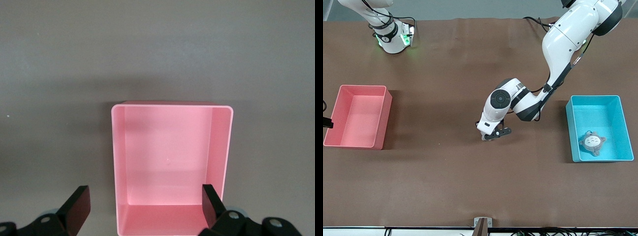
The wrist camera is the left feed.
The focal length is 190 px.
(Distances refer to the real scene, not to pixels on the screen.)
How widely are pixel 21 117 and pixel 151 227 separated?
16.71 inches

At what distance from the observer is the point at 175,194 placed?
1.759ft

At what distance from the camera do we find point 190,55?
44.2cm

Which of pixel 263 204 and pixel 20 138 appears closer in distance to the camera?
pixel 20 138

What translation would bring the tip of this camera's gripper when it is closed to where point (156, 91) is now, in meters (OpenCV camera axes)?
(0.006, -0.125, 0.298)

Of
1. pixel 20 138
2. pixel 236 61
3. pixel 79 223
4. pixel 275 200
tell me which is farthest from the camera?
pixel 275 200

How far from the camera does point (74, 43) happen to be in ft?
1.409

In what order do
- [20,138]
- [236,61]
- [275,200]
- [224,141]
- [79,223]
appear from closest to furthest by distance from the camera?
[79,223], [224,141], [236,61], [20,138], [275,200]

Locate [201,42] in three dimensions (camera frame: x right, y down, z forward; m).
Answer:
(0.099, -0.174, 0.436)

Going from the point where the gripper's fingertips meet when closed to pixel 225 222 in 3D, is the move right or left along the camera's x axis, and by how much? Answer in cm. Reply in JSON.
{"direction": "right", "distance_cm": 4.5}

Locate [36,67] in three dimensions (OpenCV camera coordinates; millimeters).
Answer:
(-284, -121, 440)

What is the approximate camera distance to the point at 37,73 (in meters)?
0.443

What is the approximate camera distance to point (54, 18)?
1.364 feet

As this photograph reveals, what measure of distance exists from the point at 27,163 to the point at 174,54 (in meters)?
0.473

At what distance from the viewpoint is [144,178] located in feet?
1.711

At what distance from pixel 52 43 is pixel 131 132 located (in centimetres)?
27.4

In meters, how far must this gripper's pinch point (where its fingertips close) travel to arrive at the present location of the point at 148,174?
0.367

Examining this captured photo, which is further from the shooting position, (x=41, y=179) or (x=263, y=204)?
(x=263, y=204)

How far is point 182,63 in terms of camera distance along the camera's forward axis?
0.447 metres

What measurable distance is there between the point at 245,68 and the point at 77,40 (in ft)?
1.301

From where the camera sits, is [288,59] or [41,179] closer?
[288,59]

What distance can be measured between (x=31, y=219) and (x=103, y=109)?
0.393 m

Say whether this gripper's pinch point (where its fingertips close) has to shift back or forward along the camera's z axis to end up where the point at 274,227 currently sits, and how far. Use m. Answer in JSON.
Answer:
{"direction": "back", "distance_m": 0.073}

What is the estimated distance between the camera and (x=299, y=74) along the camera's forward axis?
458 mm

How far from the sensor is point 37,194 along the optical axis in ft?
1.720

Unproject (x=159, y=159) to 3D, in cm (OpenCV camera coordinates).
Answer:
(0.2, 10.8, 50.7)

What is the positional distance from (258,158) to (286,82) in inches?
8.20
